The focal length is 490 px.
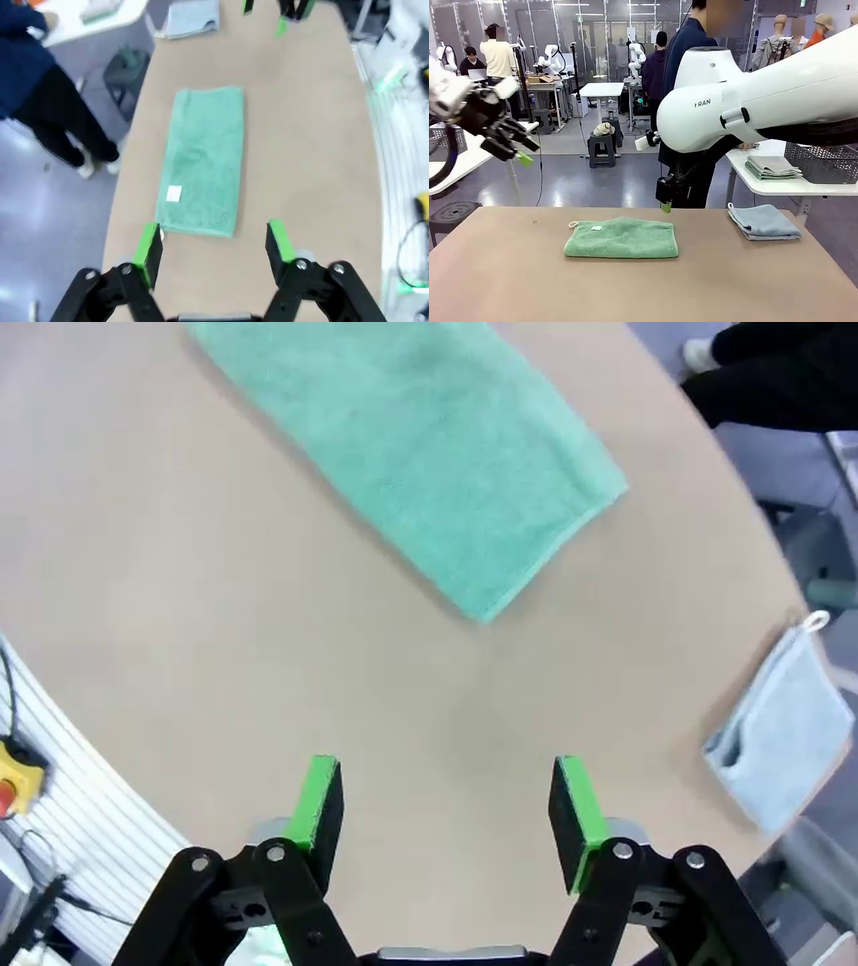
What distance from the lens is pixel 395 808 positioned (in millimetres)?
392

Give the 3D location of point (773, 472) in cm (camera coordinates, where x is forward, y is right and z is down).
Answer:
(126.0, 114.2, -60.5)

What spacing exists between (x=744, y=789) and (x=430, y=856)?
0.310 m

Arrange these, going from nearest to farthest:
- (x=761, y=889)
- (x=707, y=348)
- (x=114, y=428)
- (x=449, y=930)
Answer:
(x=114, y=428) → (x=449, y=930) → (x=707, y=348) → (x=761, y=889)

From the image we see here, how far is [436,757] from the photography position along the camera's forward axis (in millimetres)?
384

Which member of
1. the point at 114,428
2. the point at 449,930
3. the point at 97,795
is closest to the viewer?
the point at 114,428

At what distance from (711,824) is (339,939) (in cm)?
48.7

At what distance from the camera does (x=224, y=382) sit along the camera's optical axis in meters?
0.306

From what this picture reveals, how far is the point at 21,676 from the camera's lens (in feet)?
1.553

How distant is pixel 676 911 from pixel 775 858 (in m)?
2.147

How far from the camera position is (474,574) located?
353mm

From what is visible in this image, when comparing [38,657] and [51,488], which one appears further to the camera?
[38,657]

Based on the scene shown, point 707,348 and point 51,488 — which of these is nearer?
point 51,488

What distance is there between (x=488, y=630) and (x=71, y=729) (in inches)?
20.95

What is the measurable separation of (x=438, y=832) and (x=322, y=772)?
0.974 feet

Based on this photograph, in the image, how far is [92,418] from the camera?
0.978ft

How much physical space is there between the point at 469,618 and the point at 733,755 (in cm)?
28.1

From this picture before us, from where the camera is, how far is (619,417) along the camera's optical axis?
337mm

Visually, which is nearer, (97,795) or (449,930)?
(449,930)

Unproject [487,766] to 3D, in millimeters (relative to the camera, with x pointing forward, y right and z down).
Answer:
(390, 46, 92)

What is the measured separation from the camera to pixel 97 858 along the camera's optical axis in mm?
540

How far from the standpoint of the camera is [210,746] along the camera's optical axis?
368mm

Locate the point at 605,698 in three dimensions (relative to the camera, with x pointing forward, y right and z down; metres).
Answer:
(0.386, 0.145, 0.037)
